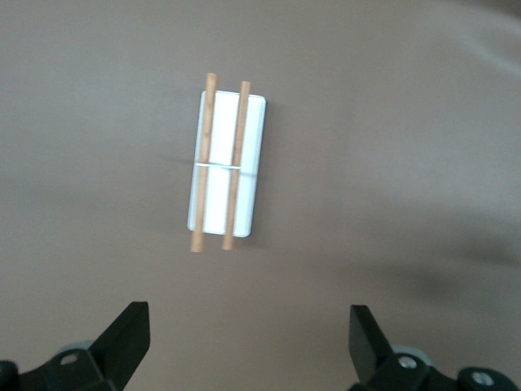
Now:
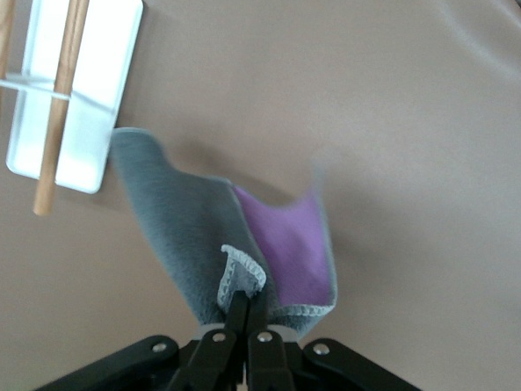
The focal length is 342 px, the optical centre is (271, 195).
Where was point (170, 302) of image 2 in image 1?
[311, 319]
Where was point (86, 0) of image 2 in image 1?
[246, 107]
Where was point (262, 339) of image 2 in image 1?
on the gripper
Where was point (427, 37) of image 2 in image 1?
[472, 71]
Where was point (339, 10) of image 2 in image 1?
[399, 71]
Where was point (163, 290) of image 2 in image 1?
[304, 309]
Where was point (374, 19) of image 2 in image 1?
[427, 70]
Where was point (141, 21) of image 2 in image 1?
[264, 112]
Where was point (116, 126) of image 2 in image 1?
[257, 185]
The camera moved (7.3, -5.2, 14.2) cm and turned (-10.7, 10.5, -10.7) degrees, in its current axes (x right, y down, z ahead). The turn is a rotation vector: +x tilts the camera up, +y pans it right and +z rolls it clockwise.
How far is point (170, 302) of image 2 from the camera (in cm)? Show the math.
Match in image 1: (311, 319)
Lens distortion: small
Without the rotation = (311, 319) rotated by (10.7, -10.5, 10.7) degrees = (231, 250)
Shift in x = 231 - 170 = 61 px
Pixels from centre = 231 - 271 = -40 px
Depth = (focal length × move right - pixels from centre × move ahead) / shift = (342 × 7.3 - (-40) × 14.2) / 61 = (2496.6 - (-568)) / 61 = 3064.6 / 61 = 50.2 cm
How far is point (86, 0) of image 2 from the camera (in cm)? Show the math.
Match in image 1: (246, 107)
Lens distortion: small
Without the rotation = (246, 107) rotated by (10.7, -10.5, 10.7) degrees = (203, 21)
Shift in x = 203 - 86 = 117 px
Pixels from centre = 203 - 271 = -68 px
Depth = (focal length × move right - pixels from centre × move ahead) / shift = (342 × 7.3 - (-68) × 14.2) / 117 = (2496.6 - (-965.6)) / 117 = 3462.2 / 117 = 29.6 cm
